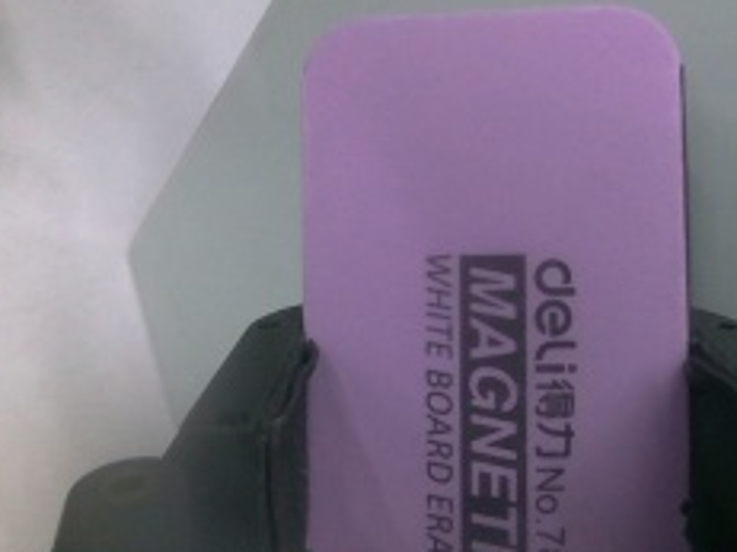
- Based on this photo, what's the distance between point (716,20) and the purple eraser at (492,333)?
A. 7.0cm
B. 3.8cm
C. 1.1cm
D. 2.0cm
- A. 7.0cm
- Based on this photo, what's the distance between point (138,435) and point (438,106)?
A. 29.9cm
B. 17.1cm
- B. 17.1cm
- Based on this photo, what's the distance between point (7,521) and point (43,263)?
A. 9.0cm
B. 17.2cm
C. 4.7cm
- A. 9.0cm
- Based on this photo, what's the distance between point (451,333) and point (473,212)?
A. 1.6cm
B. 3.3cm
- A. 1.6cm
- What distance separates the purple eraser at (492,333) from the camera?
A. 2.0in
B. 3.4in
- B. 3.4in
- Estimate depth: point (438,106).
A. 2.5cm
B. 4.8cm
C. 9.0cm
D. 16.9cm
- C. 9.0cm
